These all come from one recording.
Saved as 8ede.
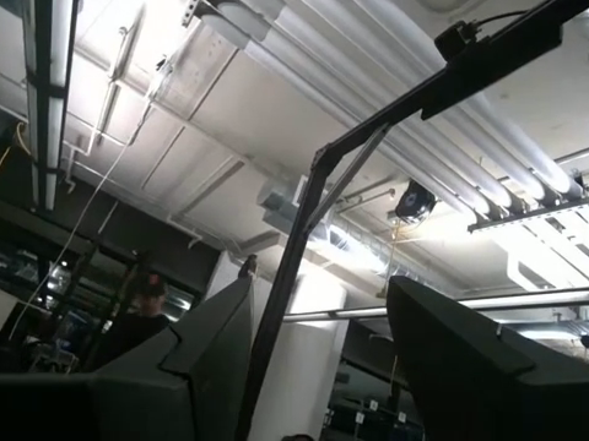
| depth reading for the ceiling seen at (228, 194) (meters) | 3.37 |
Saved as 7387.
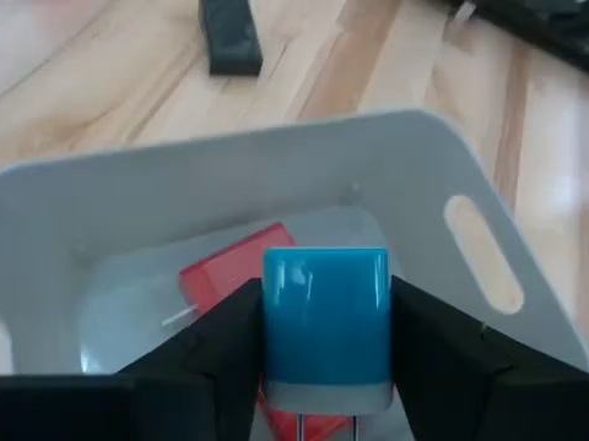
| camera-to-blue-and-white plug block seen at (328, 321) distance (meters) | 0.08 |
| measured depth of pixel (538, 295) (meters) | 0.16 |
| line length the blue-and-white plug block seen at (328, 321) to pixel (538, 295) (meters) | 0.12 |
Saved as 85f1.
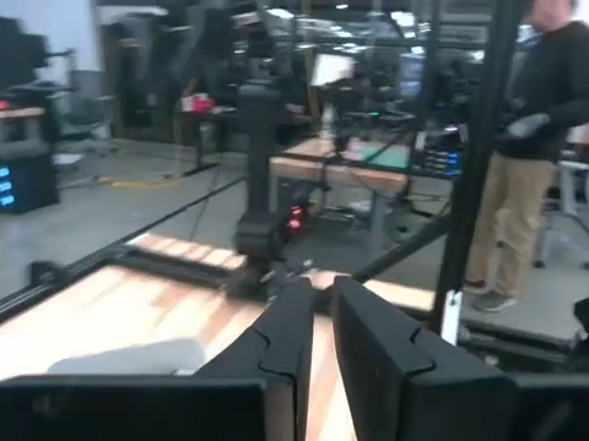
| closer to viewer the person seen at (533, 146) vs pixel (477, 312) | person seen at (533, 146) |
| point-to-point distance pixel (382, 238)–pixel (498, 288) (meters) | 0.96 |
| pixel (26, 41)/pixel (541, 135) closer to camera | pixel (541, 135) |
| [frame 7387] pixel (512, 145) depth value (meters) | 0.31 |
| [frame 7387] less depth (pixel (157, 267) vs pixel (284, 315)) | pixel (284, 315) |
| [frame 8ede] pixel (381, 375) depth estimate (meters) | 4.44 |
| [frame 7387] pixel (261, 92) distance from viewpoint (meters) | 0.27 |
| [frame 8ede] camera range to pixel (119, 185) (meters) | 3.94 |
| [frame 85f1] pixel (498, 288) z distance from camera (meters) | 2.45 |
